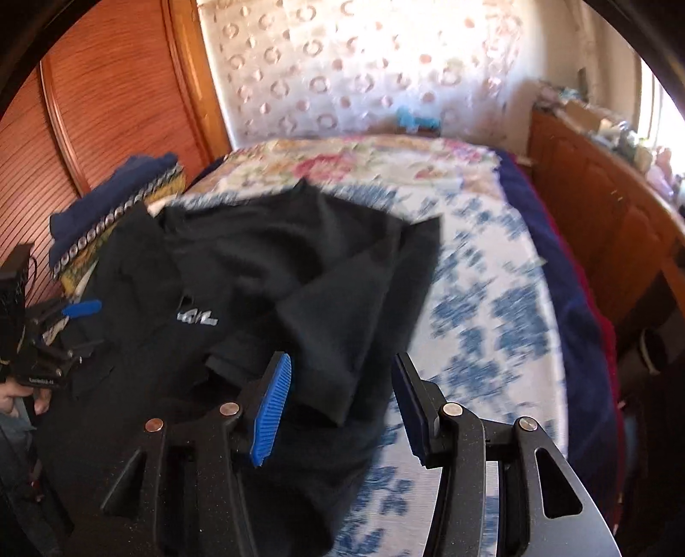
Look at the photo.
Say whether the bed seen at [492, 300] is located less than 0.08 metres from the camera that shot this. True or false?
false
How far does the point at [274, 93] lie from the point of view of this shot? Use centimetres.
153.4
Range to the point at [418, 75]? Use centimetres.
126.1
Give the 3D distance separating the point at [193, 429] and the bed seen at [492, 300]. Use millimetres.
171
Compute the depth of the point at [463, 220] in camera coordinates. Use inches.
8.3
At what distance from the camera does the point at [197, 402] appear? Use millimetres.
129
